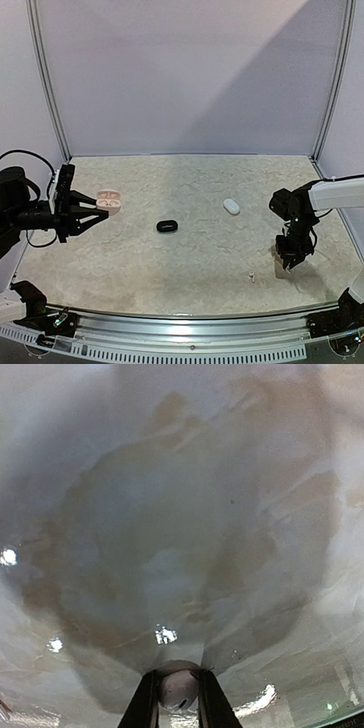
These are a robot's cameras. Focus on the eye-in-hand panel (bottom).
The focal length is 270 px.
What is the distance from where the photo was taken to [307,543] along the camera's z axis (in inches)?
2.52

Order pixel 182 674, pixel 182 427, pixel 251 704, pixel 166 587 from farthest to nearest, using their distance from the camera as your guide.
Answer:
1. pixel 251 704
2. pixel 182 674
3. pixel 166 587
4. pixel 182 427

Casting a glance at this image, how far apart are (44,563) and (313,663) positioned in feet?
0.362

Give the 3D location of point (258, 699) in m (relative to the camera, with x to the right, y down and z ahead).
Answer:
(0.038, 0.075, 0.115)

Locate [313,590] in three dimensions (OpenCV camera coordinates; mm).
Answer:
(39, 13, 74)

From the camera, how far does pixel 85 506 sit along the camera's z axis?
0.177 ft

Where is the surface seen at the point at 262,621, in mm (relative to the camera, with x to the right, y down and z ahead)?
(25, 23, 79)

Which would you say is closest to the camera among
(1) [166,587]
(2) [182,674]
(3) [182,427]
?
(3) [182,427]

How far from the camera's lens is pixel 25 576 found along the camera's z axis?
63mm

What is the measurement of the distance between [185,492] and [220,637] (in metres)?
0.049

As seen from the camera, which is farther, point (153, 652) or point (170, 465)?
point (153, 652)

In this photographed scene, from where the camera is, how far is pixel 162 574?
6.5 centimetres

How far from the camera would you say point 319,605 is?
0.078 m

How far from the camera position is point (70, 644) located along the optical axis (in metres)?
0.079

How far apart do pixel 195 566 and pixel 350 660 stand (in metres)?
0.101

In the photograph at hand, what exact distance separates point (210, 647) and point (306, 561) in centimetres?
4.1

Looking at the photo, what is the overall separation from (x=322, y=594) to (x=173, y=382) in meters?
0.071

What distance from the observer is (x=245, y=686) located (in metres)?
0.105

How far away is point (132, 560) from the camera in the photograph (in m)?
0.062

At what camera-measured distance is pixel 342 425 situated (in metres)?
0.047

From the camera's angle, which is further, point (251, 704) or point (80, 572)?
point (251, 704)

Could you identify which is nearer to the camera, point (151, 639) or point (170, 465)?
point (170, 465)

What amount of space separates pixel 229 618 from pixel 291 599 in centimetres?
1.9
